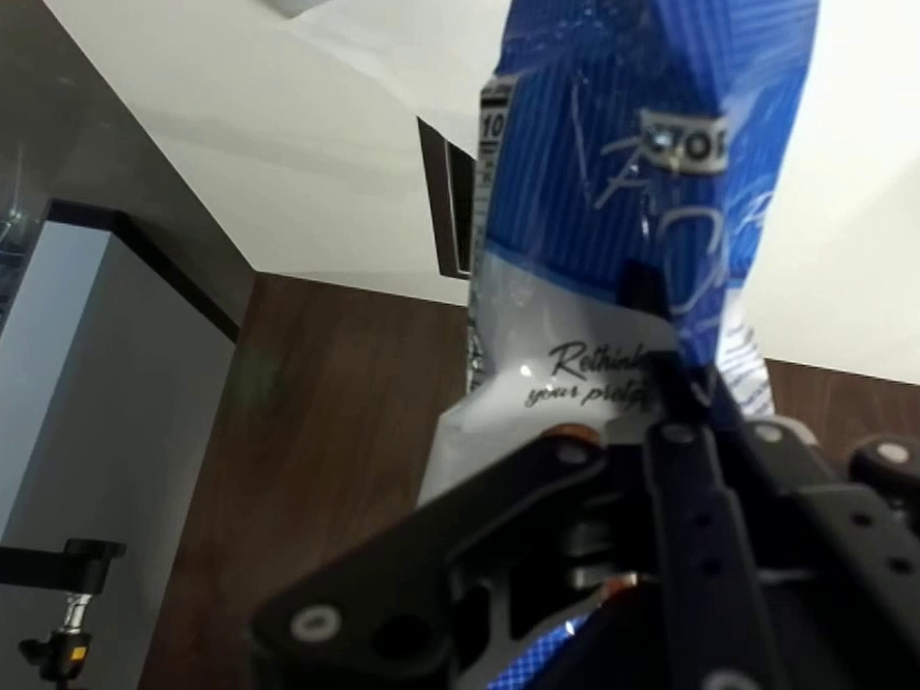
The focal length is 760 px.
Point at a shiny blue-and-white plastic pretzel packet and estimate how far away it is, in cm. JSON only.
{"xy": [641, 94], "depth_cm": 13.0}
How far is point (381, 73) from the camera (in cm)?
42.7
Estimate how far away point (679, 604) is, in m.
0.079
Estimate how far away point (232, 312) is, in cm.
413.6
